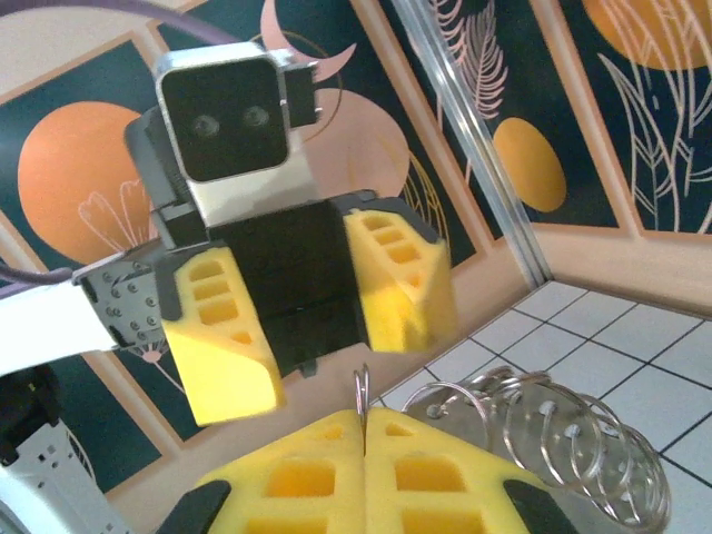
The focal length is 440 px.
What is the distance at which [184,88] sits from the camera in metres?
0.150

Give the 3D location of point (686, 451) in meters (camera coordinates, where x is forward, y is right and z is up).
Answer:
(0.425, 0.324, -0.175)

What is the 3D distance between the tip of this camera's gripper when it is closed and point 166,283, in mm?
84

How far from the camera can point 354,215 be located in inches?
6.66

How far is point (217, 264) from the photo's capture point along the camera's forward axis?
0.149 meters

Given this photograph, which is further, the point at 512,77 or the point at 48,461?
the point at 512,77

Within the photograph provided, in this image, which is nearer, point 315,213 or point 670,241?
point 315,213

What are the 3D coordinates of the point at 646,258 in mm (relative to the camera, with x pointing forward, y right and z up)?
(628, 420, 19)

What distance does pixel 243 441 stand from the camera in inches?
32.12

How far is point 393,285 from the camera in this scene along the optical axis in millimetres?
137

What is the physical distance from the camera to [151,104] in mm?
696

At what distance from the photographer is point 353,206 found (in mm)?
176

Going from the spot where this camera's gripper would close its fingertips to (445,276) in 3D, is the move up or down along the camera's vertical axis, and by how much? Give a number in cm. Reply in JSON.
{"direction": "up", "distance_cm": 3.3}

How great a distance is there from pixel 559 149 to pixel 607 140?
0.095 metres

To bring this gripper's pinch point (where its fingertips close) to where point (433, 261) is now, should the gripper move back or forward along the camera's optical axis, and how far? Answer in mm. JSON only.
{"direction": "forward", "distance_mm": 46}

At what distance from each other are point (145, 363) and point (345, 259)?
0.691 m

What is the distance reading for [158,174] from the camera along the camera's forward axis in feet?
0.809

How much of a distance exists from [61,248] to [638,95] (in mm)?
835

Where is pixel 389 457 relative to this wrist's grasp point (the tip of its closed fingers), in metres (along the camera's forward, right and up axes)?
(-0.023, 0.003, 0.005)

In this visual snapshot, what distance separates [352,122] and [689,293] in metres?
0.578

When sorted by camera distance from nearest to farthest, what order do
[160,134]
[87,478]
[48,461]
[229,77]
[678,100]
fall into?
[229,77]
[160,134]
[48,461]
[87,478]
[678,100]

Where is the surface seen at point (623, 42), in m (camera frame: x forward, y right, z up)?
(0.482, 0.297, 0.253)

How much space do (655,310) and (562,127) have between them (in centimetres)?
29.5

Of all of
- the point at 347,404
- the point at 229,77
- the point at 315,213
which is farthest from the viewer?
the point at 347,404

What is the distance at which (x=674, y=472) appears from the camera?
16.32 inches

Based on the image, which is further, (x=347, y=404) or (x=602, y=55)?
(x=347, y=404)

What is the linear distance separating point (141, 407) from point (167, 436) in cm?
7.1
